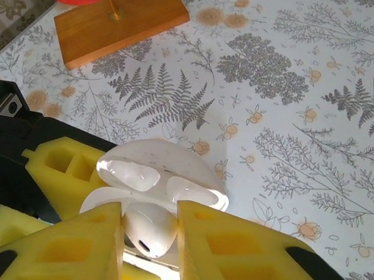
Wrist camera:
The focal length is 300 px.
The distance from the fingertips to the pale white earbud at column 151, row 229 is 0.4 inches.
